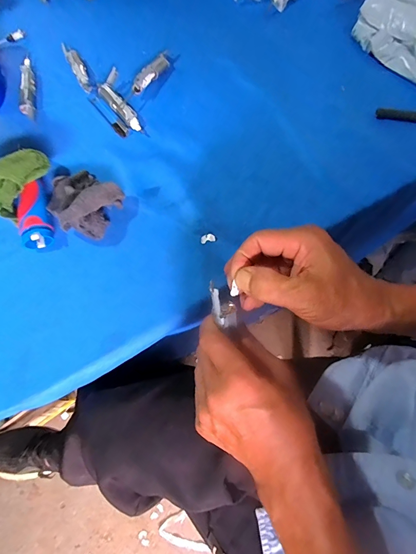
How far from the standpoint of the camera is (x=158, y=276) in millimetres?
390

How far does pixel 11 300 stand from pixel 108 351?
12.8 centimetres

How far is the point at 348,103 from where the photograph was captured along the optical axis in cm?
48.8

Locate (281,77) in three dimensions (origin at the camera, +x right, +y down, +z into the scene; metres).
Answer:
(0.112, -0.305, 0.506)

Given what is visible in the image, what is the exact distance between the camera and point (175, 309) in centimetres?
37.6

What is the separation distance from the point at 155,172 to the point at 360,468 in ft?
1.31

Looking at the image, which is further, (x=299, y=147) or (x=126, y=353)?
(x=299, y=147)

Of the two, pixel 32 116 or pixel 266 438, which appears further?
pixel 32 116

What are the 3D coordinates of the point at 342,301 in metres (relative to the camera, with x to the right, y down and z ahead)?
(0.103, 0.019, 0.252)

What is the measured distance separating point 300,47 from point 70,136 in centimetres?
39.0

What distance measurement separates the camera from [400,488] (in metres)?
0.29

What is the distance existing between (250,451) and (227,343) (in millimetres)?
83

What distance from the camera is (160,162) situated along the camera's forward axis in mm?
447

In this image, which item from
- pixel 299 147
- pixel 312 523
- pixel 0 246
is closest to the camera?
pixel 312 523

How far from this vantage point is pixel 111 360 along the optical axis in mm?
356

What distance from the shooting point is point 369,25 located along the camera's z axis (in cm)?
50.7

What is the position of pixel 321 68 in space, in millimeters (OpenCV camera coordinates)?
(176, -324, 514)

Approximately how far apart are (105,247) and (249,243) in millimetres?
200

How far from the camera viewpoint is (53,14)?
571mm

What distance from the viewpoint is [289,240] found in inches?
10.61

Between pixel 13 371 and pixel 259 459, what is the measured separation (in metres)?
0.26

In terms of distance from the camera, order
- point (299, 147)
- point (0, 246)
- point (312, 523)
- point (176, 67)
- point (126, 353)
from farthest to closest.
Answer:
point (176, 67) → point (299, 147) → point (0, 246) → point (126, 353) → point (312, 523)

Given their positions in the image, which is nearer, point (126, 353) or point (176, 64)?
point (126, 353)
